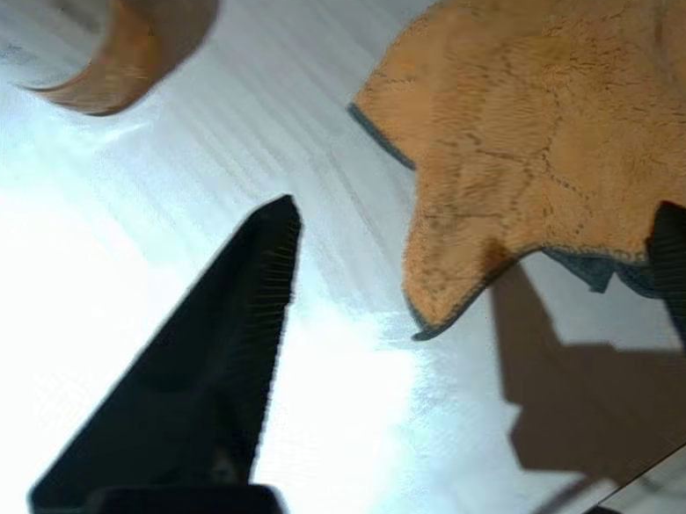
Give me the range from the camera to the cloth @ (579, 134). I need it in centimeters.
Around 19.1 cm.
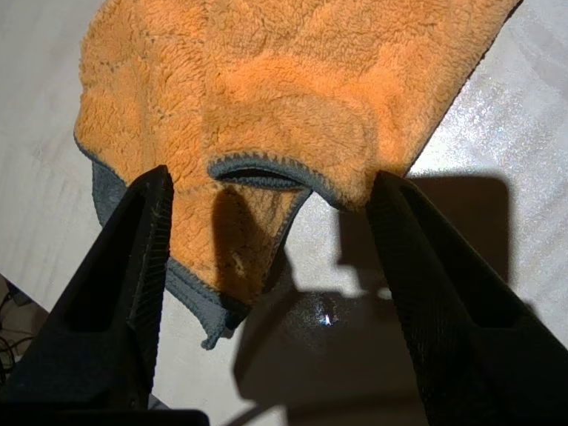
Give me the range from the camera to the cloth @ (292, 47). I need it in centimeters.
Around 17.0 cm.
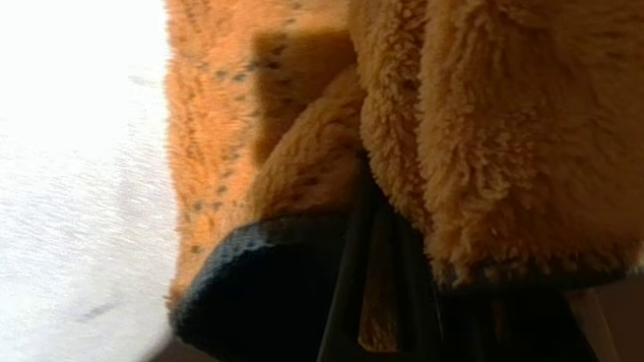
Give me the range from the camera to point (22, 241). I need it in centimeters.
Around 13.4 cm.
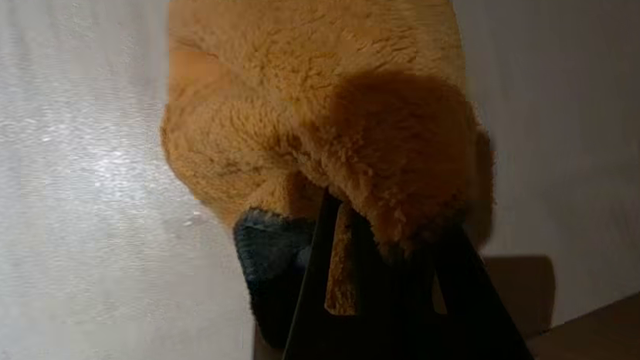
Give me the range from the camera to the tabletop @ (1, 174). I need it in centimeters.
Around 18.5 cm.
